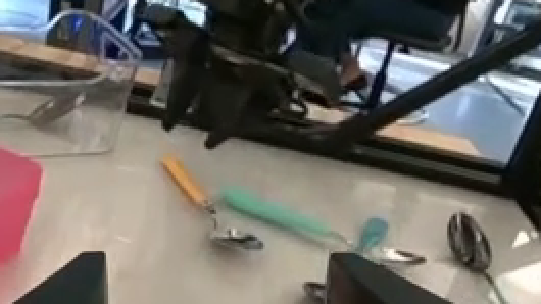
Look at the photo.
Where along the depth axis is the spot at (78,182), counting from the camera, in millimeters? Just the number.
589

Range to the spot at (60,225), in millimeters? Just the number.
521

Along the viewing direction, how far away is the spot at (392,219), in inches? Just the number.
27.3

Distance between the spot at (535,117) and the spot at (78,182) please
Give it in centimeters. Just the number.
51.8

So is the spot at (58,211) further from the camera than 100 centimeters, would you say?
no

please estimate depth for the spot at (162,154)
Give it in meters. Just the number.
0.686

